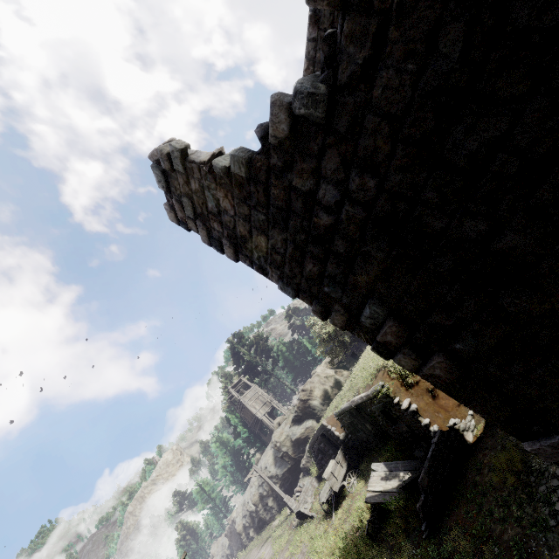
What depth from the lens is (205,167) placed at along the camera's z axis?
5.00 meters

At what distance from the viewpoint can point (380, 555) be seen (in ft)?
30.7

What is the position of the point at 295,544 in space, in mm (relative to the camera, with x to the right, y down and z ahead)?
(916, 15027, 15844)

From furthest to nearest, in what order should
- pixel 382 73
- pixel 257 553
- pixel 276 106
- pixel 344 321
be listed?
pixel 257 553, pixel 344 321, pixel 276 106, pixel 382 73

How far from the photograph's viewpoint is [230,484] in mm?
59250

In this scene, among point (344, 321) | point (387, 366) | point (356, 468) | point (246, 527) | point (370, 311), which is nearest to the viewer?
point (370, 311)

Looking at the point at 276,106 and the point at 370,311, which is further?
the point at 370,311

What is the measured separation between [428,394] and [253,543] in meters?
33.1

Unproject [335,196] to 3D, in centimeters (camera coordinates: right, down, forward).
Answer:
(74, -109, 368)

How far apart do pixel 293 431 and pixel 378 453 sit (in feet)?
48.6

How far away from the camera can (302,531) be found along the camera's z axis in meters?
16.2

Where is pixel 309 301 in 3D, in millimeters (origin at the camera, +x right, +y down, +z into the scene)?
(598, 442, 5551)

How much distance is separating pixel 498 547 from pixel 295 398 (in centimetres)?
2762

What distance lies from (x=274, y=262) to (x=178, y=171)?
274cm

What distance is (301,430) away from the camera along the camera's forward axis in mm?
27688

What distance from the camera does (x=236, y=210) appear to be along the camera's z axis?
529cm

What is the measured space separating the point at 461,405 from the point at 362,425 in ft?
22.9

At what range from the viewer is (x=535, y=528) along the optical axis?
549cm

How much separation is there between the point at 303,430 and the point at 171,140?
93.4 feet

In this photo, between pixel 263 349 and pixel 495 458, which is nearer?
pixel 495 458

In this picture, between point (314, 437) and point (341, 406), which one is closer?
point (341, 406)

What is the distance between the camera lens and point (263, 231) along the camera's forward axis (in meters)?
5.14

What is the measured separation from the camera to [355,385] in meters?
14.1
